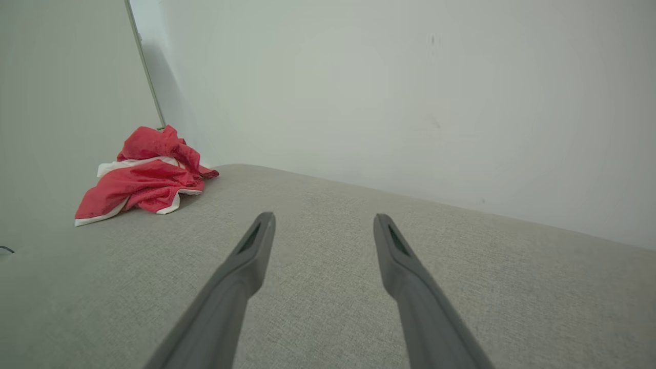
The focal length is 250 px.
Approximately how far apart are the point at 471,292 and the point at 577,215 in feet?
1.48

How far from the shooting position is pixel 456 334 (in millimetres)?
58

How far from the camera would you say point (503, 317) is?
197 millimetres

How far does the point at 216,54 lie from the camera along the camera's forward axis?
85.3 cm

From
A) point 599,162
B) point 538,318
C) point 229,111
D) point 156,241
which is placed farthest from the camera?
point 229,111

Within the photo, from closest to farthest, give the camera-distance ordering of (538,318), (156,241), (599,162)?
1. (538,318)
2. (156,241)
3. (599,162)

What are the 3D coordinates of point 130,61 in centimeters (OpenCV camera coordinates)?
(-74.9, -47.0, 94.8)

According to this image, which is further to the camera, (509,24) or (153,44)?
(153,44)

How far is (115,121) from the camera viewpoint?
942 mm

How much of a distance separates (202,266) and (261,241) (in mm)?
237

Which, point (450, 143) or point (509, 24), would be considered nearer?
point (509, 24)

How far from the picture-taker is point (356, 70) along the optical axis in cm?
60.4

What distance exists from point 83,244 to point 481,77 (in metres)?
0.72

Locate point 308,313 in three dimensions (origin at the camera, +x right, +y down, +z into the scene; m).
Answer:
(-0.015, 0.114, 0.220)

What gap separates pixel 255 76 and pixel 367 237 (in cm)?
68.8

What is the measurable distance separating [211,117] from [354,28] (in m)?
0.72

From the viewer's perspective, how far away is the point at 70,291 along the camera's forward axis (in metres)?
0.27

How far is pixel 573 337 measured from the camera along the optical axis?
17.4 cm

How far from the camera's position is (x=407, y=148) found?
619 millimetres

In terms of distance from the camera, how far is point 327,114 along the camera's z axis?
0.71m

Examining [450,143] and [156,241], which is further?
[450,143]

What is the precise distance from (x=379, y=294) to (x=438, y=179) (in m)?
0.45

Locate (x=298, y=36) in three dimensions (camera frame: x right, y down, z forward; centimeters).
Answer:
(-7.2, -38.1, 64.8)
